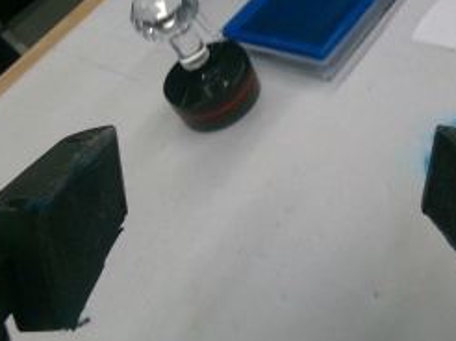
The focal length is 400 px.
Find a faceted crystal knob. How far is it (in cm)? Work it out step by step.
Position in the image: (165, 4)
Edges: (139, 31), (193, 20)
Apparent size = √((193 − 139)² + (31 − 20)²) = 55 px
True size ≈ 2.7 cm
Depth = focal length × true size / apparent size = 400 × 2.7 / 55 = 19.6 cm
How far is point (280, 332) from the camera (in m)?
0.151
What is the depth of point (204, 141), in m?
0.229
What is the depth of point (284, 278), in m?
0.164
